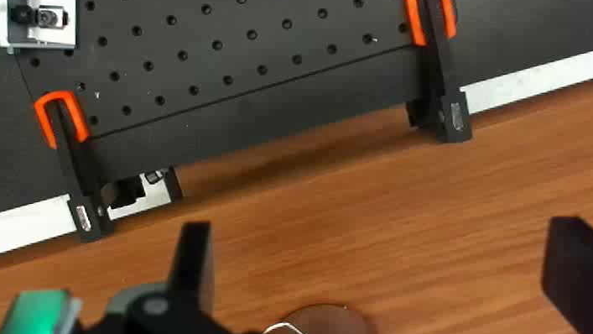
**Question:** Depth estimate for point <173, 237>, please.
(A) 308 mm
(B) 454 mm
(C) 669 mm
**Answer:** B

**Question:** Tell me the distance between the camera and point <487, 127>.
(A) 248 mm
(B) 435 mm
(C) 141 mm
(D) 764 mm
**Answer:** B

**Question:** distance from camera to point <446, 59>?
(A) 904 mm
(B) 414 mm
(C) 1974 mm
(D) 190 mm
**Answer:** B

**Question:** Can you tell how far point <319, 106> is from the camera?
(A) 438 mm
(B) 694 mm
**Answer:** A

